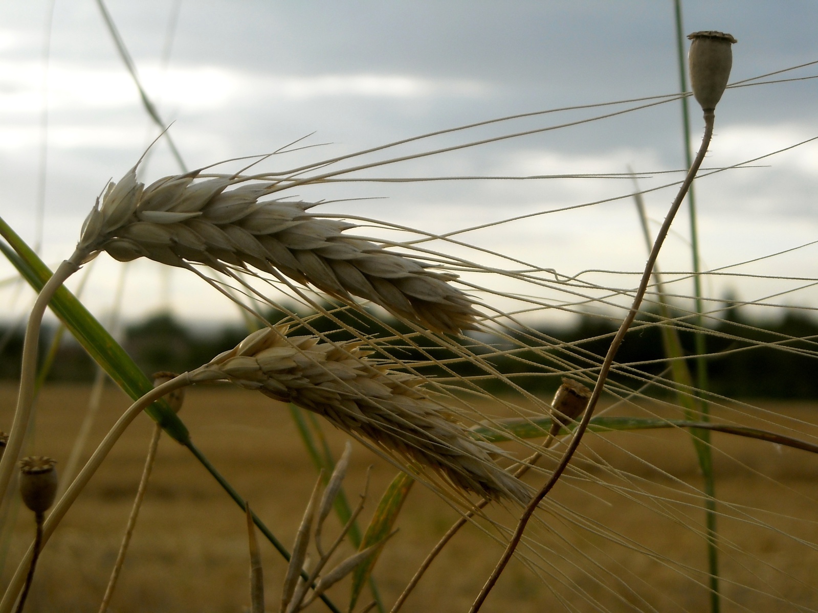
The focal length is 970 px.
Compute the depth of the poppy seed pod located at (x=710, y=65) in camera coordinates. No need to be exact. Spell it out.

Seven inches.

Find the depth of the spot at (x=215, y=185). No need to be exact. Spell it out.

Eight inches.

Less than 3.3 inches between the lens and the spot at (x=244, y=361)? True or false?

False.

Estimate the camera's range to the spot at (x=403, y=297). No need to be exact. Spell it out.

Seven inches.

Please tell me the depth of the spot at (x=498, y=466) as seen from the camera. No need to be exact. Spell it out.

Eight inches.

